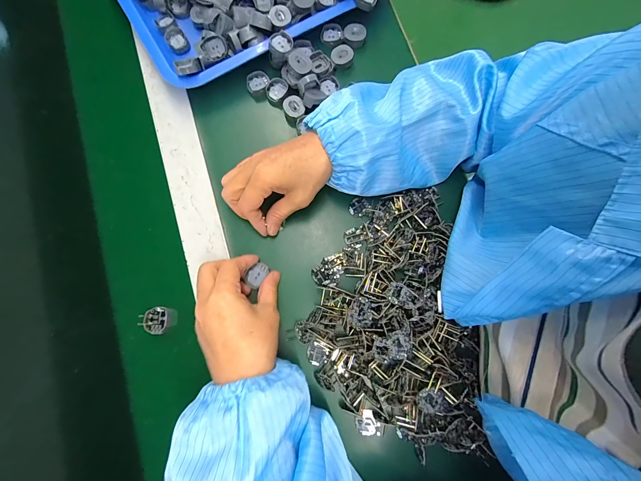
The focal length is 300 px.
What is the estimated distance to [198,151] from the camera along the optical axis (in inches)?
14.72

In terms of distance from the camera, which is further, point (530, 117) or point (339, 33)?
point (339, 33)

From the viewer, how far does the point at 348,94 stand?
0.302 meters

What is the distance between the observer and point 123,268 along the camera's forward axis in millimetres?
363

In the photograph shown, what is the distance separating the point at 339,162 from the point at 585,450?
26.6 centimetres

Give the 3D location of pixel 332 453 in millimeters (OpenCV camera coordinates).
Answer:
(10, 186, 266)

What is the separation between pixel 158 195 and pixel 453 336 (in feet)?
1.266

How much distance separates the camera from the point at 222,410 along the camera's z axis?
229 mm

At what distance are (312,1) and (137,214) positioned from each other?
33.5 centimetres

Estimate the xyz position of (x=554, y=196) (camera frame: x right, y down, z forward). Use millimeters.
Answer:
(183, -34, 238)

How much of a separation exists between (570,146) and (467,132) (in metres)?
0.111

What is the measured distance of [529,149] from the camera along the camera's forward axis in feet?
0.808

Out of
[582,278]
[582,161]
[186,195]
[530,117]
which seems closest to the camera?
[582,278]

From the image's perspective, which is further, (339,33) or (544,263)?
(339,33)

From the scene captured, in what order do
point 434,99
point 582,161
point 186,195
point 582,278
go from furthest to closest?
point 186,195
point 434,99
point 582,161
point 582,278

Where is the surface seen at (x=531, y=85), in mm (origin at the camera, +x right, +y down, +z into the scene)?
(188, -138, 270)

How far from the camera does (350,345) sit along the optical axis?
1.005 feet

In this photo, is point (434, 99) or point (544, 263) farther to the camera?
point (434, 99)

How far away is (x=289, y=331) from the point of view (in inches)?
13.13

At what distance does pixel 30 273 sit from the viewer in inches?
29.19

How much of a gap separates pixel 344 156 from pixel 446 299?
163mm

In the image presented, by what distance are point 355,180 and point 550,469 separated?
0.251m

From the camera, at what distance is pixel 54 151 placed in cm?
81.2
